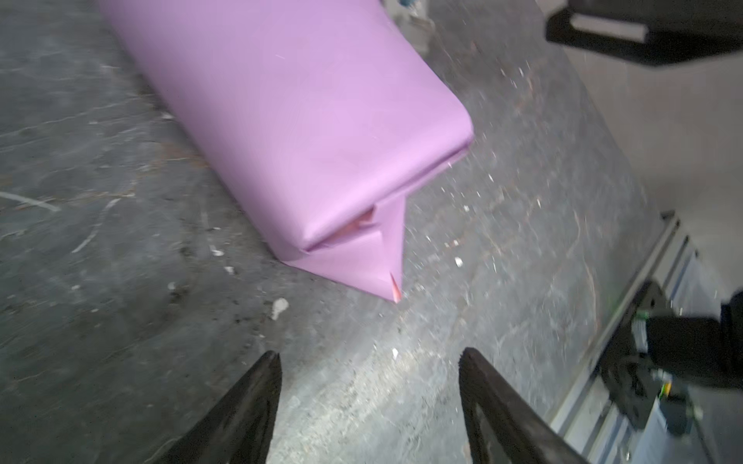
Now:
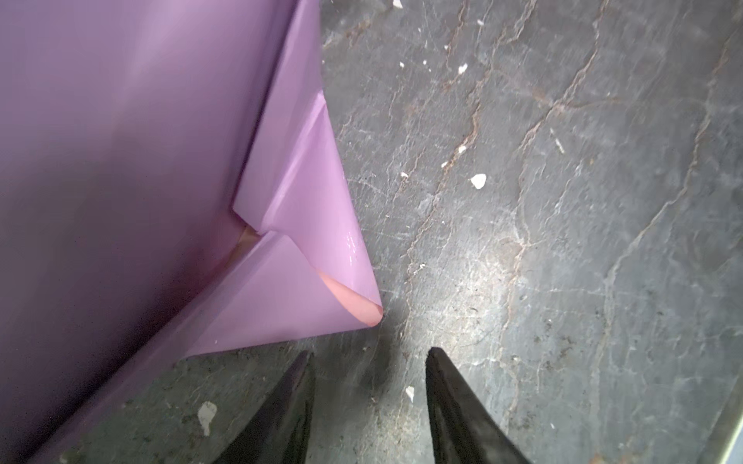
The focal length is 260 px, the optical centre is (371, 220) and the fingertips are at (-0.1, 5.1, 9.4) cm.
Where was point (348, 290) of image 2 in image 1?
[392, 275]
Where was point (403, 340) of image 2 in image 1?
[400, 321]
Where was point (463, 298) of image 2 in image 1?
[435, 315]
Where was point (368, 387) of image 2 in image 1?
[375, 338]
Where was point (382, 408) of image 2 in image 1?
[377, 355]
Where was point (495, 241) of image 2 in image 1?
[457, 295]
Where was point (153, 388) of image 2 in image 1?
[255, 272]
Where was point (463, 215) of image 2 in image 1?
[448, 274]
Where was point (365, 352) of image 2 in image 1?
[380, 317]
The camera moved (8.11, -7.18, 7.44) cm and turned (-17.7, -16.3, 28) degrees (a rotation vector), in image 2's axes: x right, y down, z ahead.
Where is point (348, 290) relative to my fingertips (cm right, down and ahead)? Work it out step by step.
Match in image 1: (392, 275)
Lens distortion: small
Corrected for the turn = (392, 275) rotated by (17.7, 16.3, -28) degrees = (473, 161)
Disparity in y = 161 - 290 = -129 px
Pixels from centre = 161 - 220 = -59 px
Depth = (focal length * move down - pixels from centre * move ahead) / disparity = (260 * (-7.18) - (-59) * 7.44) / (-129) = (-1866.8 - (-438.96)) / (-129) = -1427.84 / (-129) = 11.1 cm
Right of the camera ~ -1.0 cm
Down from the camera ~ 2.8 cm
From the fingertips = (right, down, depth) - fingertips = (-1.0, 2.8, 11.1) - (-0.1, 5.1, 9.4) = (-0.9, -2.3, 1.7) cm
Between the fingers? no
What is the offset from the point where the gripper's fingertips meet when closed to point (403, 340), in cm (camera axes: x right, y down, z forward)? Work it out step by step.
Match in image 1: (400, 321)
Lens distortion: small
Corrected for the turn = (400, 321) rotated by (17.7, 16.3, -28) degrees = (501, 200)
Disparity in y = 200 - 340 = -140 px
Pixels from centre = 200 - 220 = -20 px
Depth = (focal length * move down - pixels from centre * move ahead) / disparity = (260 * (-7.18) - (-20) * 7.44) / (-140) = (-1866.8 - (-148.8)) / (-140) = -1718 / (-140) = 12.3 cm
Right of the camera ~ 1.5 cm
Down from the camera ~ 5.3 cm
From the fingertips = (right, down, depth) - fingertips = (1.5, 5.3, 12.3) - (-0.1, 5.1, 9.4) = (1.6, 0.2, 2.9) cm
Between the fingers? no
